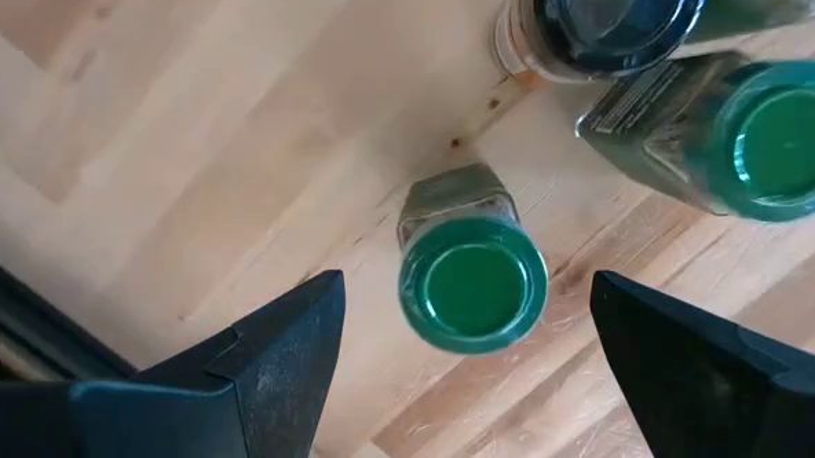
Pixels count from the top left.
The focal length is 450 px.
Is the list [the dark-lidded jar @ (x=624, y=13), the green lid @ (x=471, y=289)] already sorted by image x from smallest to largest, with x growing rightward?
No
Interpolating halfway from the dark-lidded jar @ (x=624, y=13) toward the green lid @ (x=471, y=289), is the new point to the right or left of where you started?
Left
